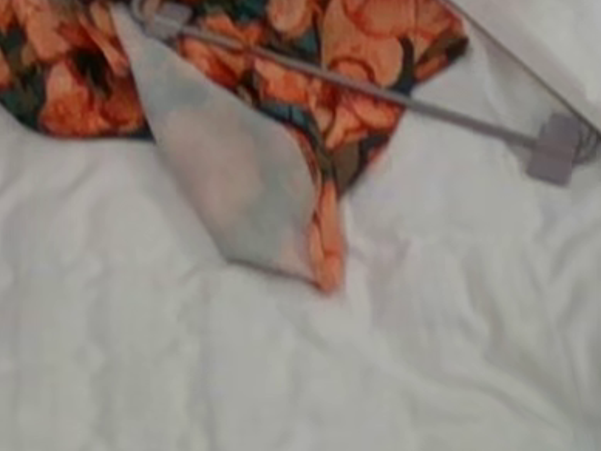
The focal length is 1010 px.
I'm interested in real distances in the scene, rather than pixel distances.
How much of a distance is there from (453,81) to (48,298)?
35.0 cm

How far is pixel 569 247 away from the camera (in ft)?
2.318

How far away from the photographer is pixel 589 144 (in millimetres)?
749

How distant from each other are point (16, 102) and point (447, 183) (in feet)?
1.111

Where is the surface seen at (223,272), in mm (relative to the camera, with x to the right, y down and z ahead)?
(-57, 33, 713)

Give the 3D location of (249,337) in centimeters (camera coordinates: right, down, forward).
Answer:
(-3.7, 7.4, 68.6)

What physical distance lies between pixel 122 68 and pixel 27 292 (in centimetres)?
19.2

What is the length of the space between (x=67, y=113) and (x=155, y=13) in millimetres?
119

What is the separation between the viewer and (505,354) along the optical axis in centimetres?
66.9

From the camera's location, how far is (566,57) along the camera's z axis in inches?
31.15

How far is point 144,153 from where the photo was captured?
770 mm

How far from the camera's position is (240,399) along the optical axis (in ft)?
2.171

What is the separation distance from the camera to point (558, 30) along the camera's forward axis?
0.806 metres

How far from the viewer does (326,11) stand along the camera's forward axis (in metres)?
0.793

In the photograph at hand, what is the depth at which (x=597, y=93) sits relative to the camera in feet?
2.530

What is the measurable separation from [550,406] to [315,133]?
0.802 ft

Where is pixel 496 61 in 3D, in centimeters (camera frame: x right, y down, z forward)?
(15.0, -12.9, 79.5)

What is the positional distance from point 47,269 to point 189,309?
112mm
